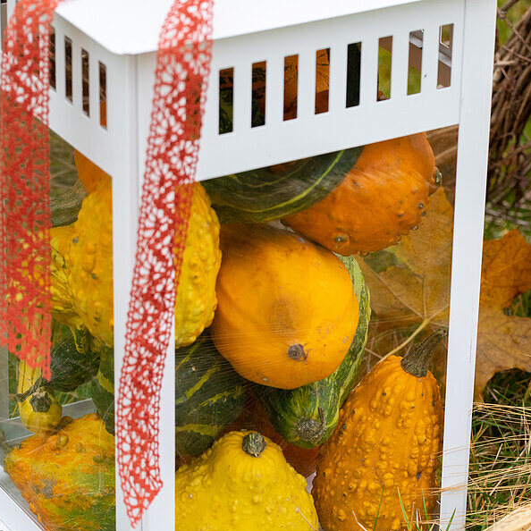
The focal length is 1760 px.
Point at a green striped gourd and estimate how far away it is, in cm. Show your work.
Location: (324, 394)
Opposite edges: (290, 442), (368, 290)
Size in the image = sqrt((368 - 290)**2 + (442 - 290)**2) = 171 px
Physical size ~ 10.2 cm
Depth = focal length * physical size / size in the image = 1760 * 10.2 / 171 = 105.0 cm
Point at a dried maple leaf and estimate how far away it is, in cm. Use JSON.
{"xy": [428, 290], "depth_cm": 106.3}
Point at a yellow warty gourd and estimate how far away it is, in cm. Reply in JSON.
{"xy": [383, 457], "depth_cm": 108.6}
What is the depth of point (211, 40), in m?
0.905
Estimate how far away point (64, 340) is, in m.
1.024
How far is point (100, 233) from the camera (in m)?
0.948
